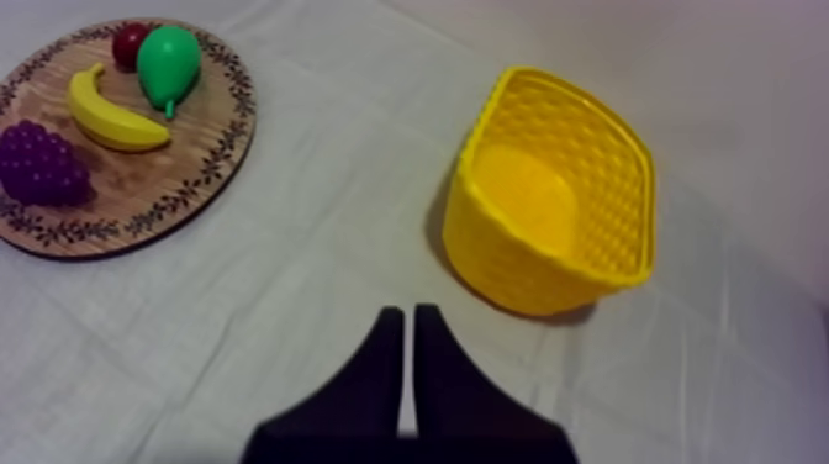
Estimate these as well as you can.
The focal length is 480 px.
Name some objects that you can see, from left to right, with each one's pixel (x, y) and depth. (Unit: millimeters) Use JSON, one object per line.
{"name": "purple toy grapes", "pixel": [37, 167], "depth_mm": 282}
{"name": "yellow toy banana", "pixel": [110, 125], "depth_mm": 338}
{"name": "red toy apple", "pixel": [126, 43], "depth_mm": 380}
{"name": "round wooden board", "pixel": [137, 200], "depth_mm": 341}
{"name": "green toy pear", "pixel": [168, 61], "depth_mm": 371}
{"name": "yellow plastic basket", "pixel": [549, 210], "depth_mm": 493}

